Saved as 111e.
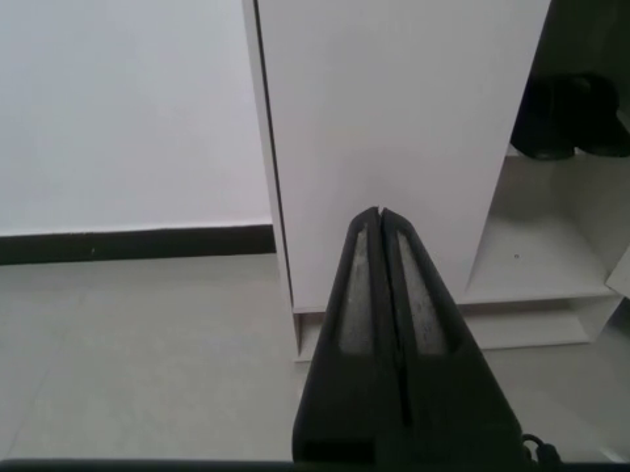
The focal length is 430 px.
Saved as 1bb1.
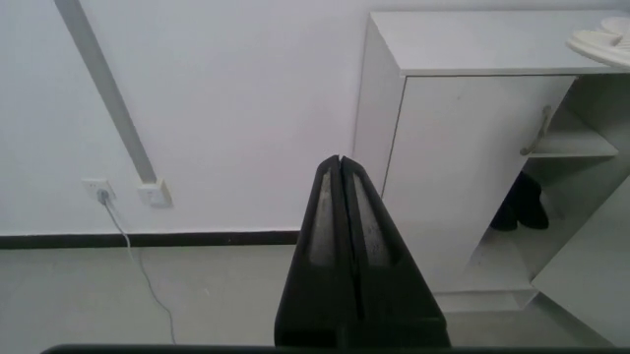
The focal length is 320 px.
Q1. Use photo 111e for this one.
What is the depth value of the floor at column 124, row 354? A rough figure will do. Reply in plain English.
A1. The floor at column 124, row 354 sits about 0.73 metres away.

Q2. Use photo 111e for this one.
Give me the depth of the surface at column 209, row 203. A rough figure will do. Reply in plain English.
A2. It's about 0.81 metres away.

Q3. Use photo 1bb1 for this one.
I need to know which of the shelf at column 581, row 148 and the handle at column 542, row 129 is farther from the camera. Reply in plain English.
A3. The farther one is the shelf.

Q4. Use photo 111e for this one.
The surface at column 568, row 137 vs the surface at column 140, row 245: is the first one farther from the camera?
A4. no

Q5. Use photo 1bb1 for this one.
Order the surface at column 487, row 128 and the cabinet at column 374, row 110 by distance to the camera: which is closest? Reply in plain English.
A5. It's the surface at column 487, row 128.

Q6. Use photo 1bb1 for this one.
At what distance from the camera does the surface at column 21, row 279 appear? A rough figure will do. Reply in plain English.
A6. The camera is 1.03 metres from the surface at column 21, row 279.

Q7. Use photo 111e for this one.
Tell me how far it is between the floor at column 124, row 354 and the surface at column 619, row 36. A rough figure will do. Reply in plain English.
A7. I get 0.91 metres.

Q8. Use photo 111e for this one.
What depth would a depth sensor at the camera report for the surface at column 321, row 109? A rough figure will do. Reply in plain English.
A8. Around 0.39 metres.

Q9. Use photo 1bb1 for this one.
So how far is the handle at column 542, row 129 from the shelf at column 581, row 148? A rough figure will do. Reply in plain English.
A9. Estimated: 0.22 metres.

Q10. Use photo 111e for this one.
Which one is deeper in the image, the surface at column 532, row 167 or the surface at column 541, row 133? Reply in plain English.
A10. The surface at column 532, row 167 is farther.

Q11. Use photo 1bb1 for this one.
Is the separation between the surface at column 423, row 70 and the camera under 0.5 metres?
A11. yes

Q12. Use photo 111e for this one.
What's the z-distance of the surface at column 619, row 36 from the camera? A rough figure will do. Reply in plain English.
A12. The camera is 0.59 metres from the surface at column 619, row 36.

